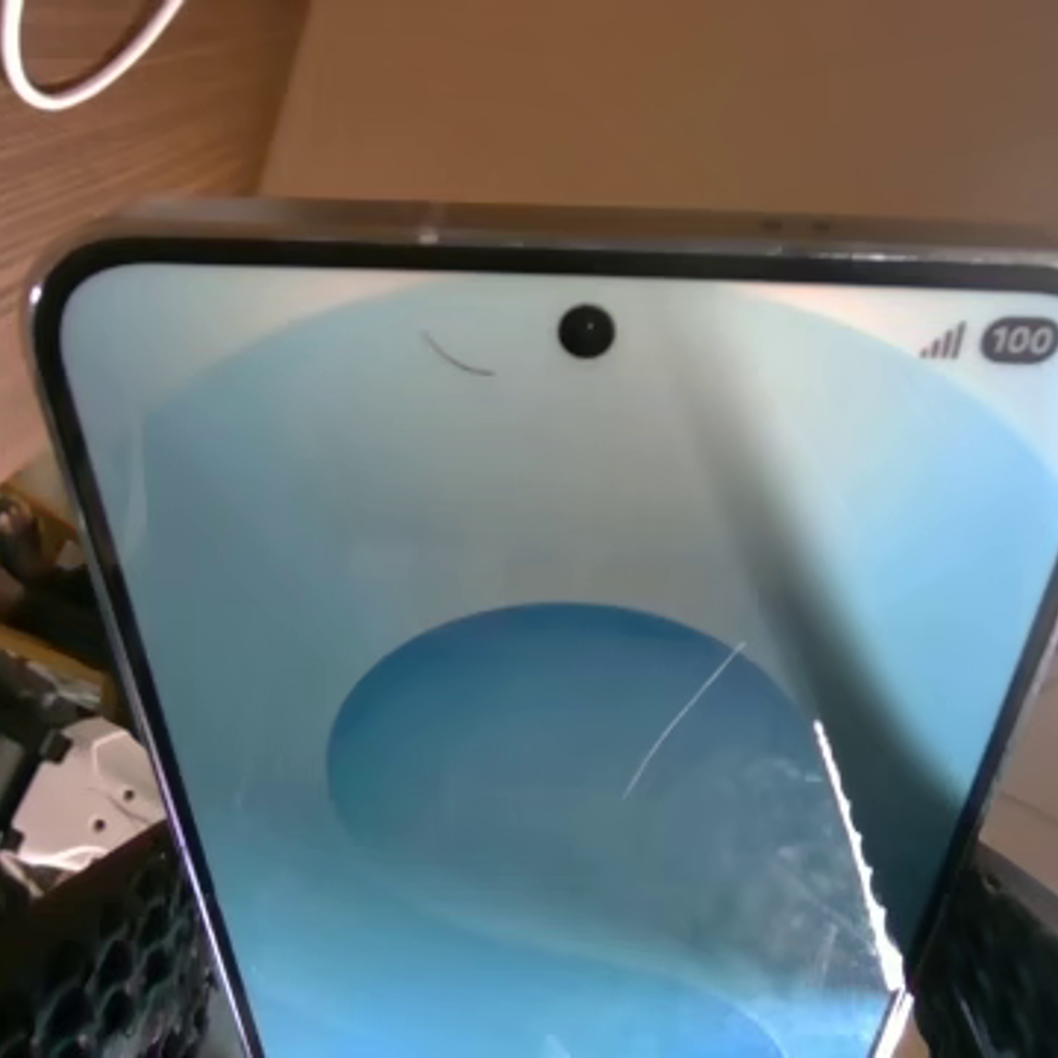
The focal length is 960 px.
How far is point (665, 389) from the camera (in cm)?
6.5
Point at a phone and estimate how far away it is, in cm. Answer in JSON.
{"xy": [592, 501], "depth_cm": 6.9}
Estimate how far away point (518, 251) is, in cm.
6.1
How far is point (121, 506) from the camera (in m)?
0.070
